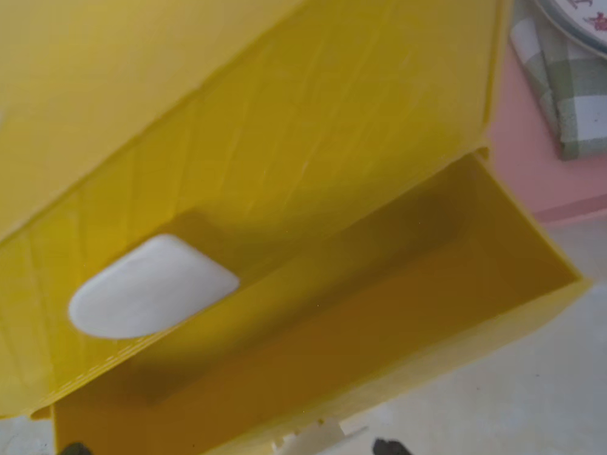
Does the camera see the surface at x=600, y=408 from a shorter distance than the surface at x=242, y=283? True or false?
false
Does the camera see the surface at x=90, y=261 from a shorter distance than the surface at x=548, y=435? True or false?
true
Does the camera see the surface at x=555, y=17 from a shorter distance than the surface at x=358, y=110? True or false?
false
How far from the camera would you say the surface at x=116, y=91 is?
77mm
